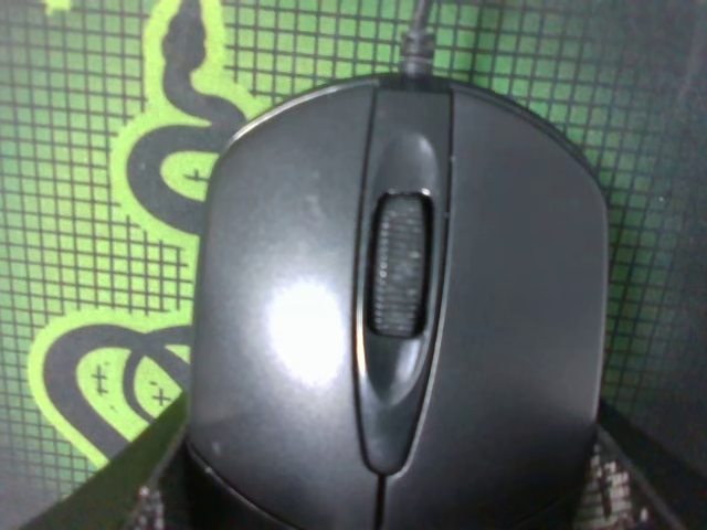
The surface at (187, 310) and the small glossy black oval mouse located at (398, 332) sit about 7 centimeters from each other.
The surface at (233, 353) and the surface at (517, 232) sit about 4 centimeters from each other.
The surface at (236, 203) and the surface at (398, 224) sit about 2 centimeters from each other.
